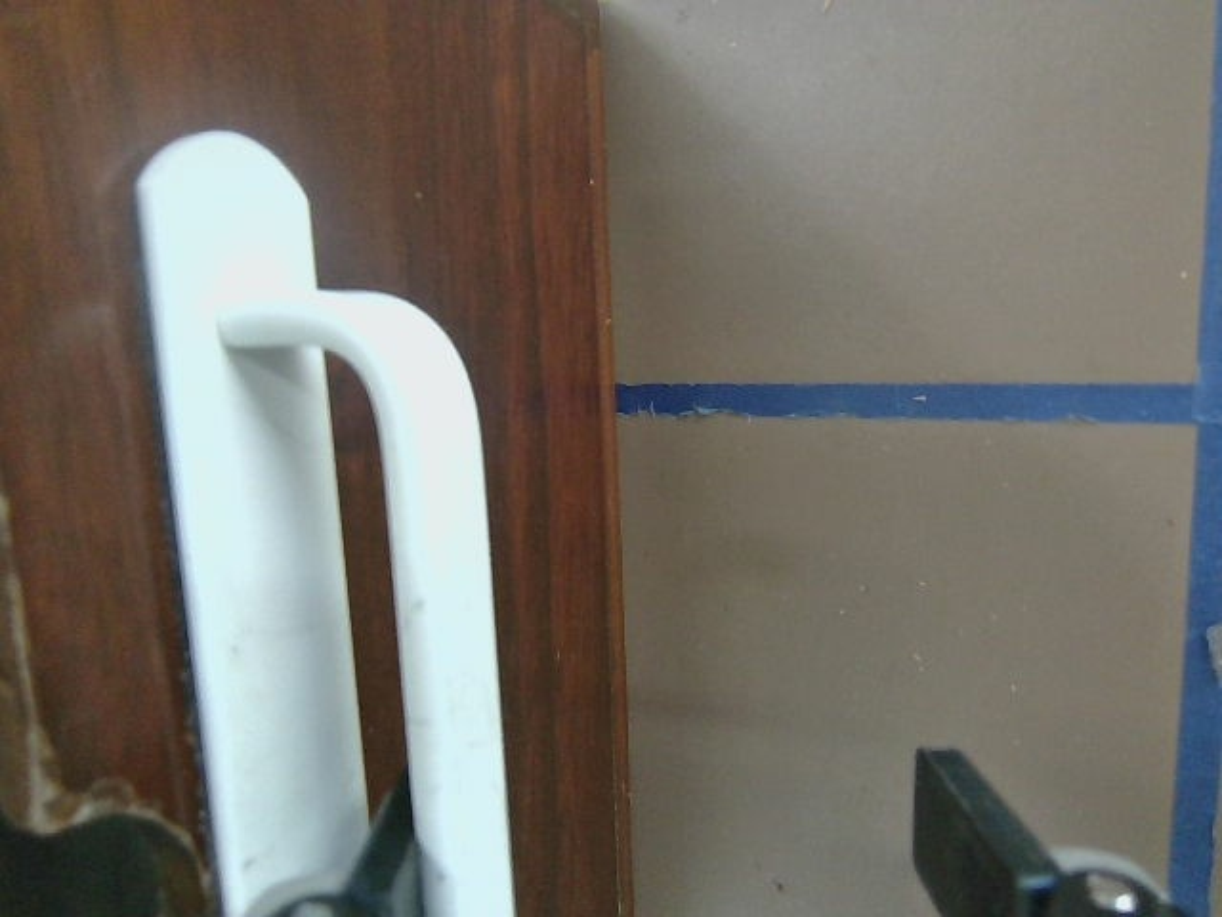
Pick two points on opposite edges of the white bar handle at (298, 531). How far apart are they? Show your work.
Real size ≈ 4.0 cm
Edges: (180, 545), (483, 510)
Apparent size = sqrt((483 - 180)^2 + (545 - 510)^2) = 305 px
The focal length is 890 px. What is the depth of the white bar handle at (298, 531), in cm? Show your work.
Depth = focal length * real size / apparent size = 890 * 4.0 / 305 = 11.7 cm
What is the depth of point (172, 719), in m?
0.113
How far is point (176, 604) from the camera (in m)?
0.115
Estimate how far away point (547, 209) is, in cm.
22.6
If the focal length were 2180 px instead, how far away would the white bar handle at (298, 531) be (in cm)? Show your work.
Depth = focal length * real size / apparent size = 2180 * 4.0 / 305 = 28.6 cm
